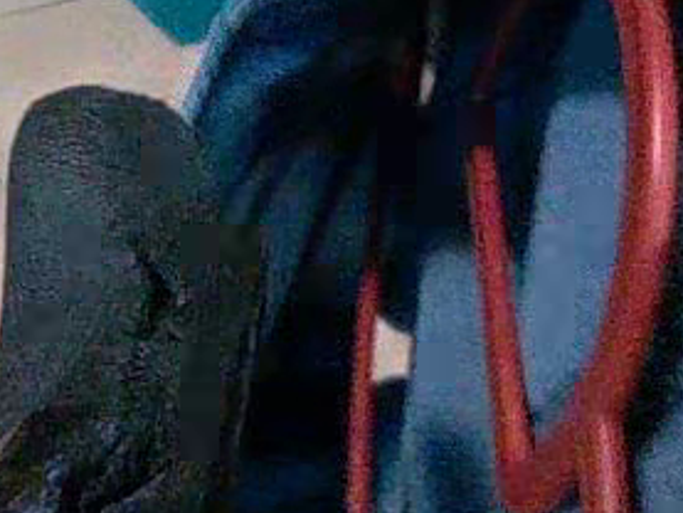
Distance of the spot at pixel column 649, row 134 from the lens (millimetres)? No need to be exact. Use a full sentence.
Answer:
The camera depth at the spot at pixel column 649, row 134 is 93 millimetres.
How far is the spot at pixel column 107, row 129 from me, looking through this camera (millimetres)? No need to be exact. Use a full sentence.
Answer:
The photo places the spot at pixel column 107, row 129 at a depth of 102 millimetres.
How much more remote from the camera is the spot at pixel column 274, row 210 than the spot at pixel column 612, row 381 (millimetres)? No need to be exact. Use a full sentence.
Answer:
Along the optical axis, the spot at pixel column 274, row 210 is offset behind the spot at pixel column 612, row 381 by 75 millimetres.
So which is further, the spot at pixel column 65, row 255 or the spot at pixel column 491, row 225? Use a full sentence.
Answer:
Of the spot at pixel column 65, row 255 and the spot at pixel column 491, row 225, the one with the larger depth is the spot at pixel column 491, row 225.
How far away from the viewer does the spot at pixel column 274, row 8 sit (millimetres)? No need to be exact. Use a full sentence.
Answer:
Looking through the camera, the spot at pixel column 274, row 8 is about 133 millimetres away.
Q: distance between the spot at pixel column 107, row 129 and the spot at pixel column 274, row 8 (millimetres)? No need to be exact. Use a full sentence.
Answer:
distance from the spot at pixel column 107, row 129 to the spot at pixel column 274, row 8 is roughly 40 millimetres
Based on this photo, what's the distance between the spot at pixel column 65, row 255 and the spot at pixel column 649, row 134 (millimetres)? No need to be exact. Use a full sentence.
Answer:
A string stretched from the spot at pixel column 65, row 255 to the spot at pixel column 649, row 134 would measure 54 millimetres.
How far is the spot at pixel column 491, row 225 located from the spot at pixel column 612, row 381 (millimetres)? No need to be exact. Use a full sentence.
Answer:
In the real scene, the spot at pixel column 491, row 225 and the spot at pixel column 612, row 381 are separated by 49 millimetres, point to point.
